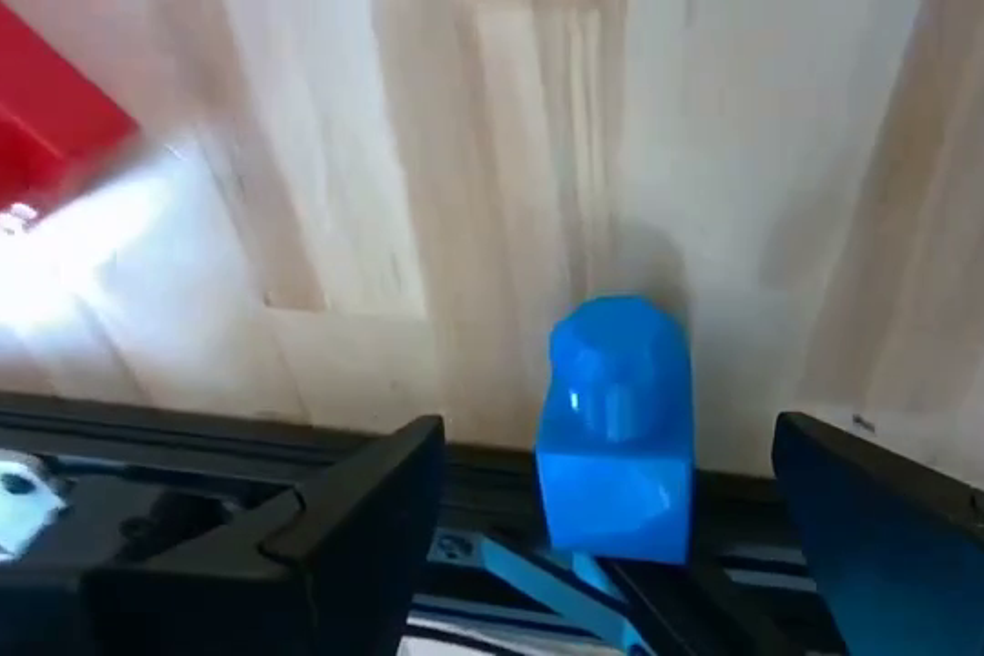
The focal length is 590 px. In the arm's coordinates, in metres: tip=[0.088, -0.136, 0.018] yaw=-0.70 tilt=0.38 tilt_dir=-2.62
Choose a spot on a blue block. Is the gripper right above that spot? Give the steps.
Blue block: at (616, 454)
Spot straight below the gripper: (615, 411)
Gap right in the image ≈ 0.001 m
Gap up in the image ≈ -0.008 m
Image right, in the arm's axes = (cos(yaw), sin(yaw)) = (cos(-0.70), sin(-0.70)) = (0.765, -0.644)
Image up, in the arm's axes = (-sin(yaw), cos(yaw)) = (0.644, 0.765)
Move = gap right * image right + gap up * image up = 0.001 * (0.765, -0.644) + (-0.008) * (0.644, 0.765) = (-0.004, -0.007) m
Target = tip + move = (0.088, -0.136) + (-0.004, -0.007) = (0.084, -0.143) m
Distance to move = sqrt((-0.004)^2 + (-0.007)^2) = 0.008 m
Lined up (within 0.02 m)? 0.008 < 0.02, so yes
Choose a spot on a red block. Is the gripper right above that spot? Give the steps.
Red block: at (50, 126)
Spot straight below the gripper: (615, 411)
Gap right in the image ≈ -0.109 m
Gap up in the image ≈ 0.044 m
Image right, in the arm's axes = (cos(yaw), sin(yaw)) = (cos(-0.70), sin(-0.70)) = (0.765, -0.644)
Image up, in the arm's axes = (-sin(yaw), cos(yaw)) = (0.644, 0.765)
Move = gap right * image right + gap up * image up = -0.109 * (0.765, -0.644) + 0.044 * (0.644, 0.765) = (-0.055, 0.104) m
Target = tip + move = (0.088, -0.136) + (-0.055, 0.104) = (0.033, -0.032) m
Distance to move = sqrt((-0.055)^2 + 0.104^2) = 0.118 m
Lined up (within 0.02 m)? 0.118 >= 0.02, so no
